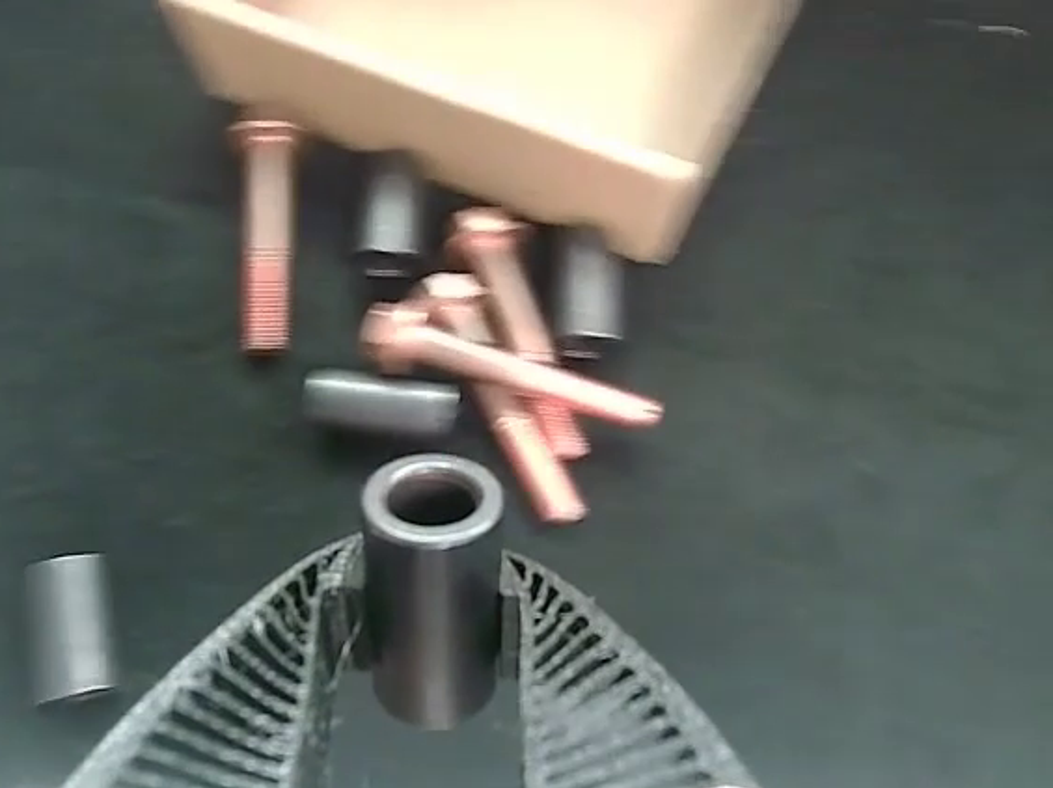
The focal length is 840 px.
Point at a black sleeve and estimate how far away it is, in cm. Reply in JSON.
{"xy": [431, 593], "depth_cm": 11.5}
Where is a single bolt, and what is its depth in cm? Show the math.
Location: (259, 231)
Endpoints: (266, 120), (266, 356)
Apparent size = 356 - 120 = 236 px
Physical size ≈ 7.3 cm
Depth = focal length * physical size / apparent size = 840 * 7.3 / 236 = 26.0 cm
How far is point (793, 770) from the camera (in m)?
0.206
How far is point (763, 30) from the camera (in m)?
0.271
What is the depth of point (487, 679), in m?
0.128
